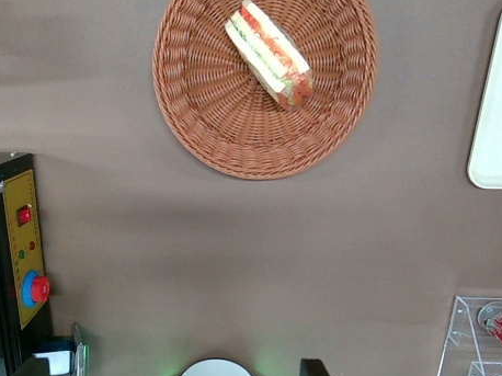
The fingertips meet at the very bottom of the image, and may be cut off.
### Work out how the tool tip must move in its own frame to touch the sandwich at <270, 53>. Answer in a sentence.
Seen from the gripper's frame, the fingertips reach the sandwich at <270, 53> by moving 9 cm right, 20 cm up and 38 cm forward.

